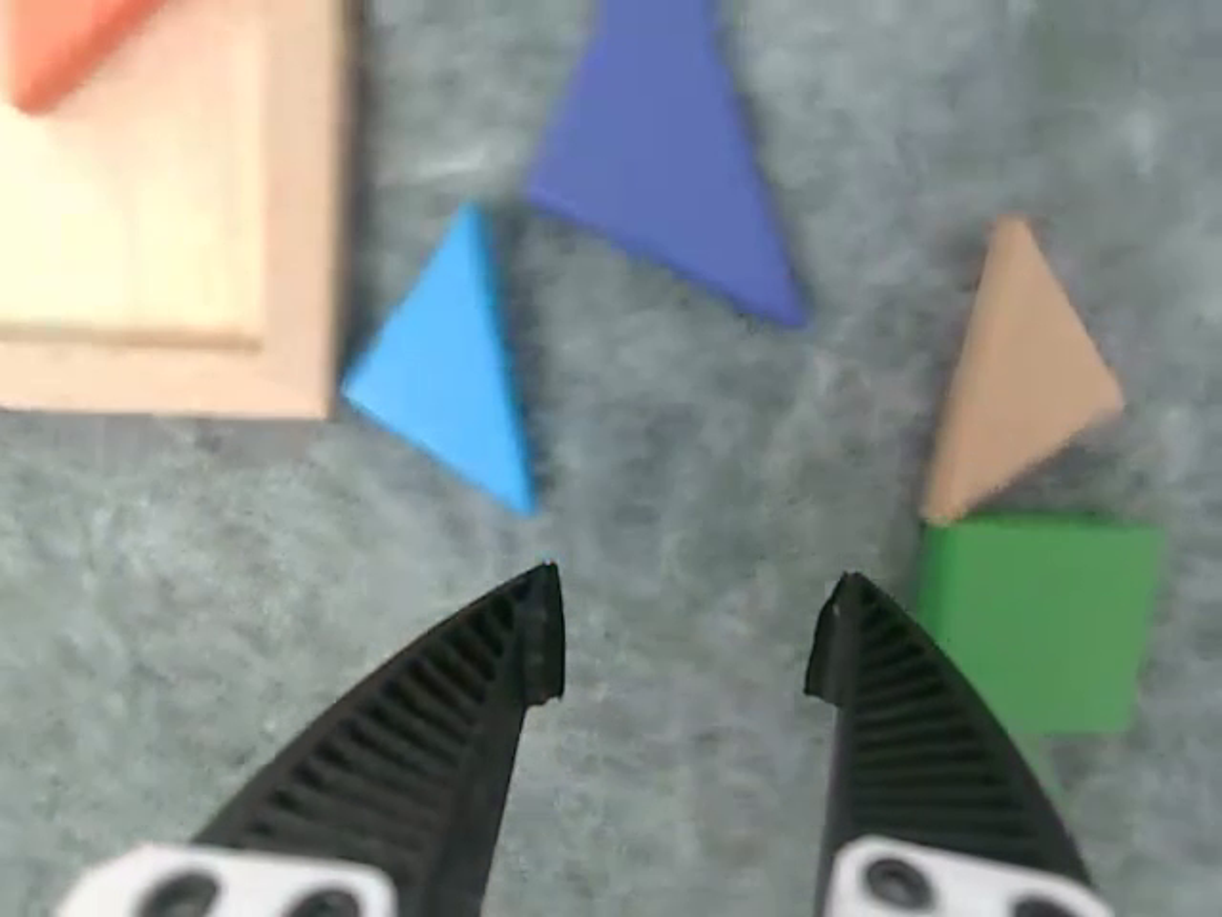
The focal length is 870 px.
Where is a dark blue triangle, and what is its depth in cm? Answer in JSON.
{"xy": [663, 159], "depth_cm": 12.6}
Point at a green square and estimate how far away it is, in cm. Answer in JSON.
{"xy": [1035, 618], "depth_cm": 13.7}
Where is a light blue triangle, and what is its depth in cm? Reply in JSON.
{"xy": [447, 362], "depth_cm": 12.9}
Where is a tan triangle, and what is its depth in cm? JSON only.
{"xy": [1012, 373], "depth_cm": 13.3}
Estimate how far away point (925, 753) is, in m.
0.09
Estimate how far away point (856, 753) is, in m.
0.09
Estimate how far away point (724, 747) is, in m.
0.15
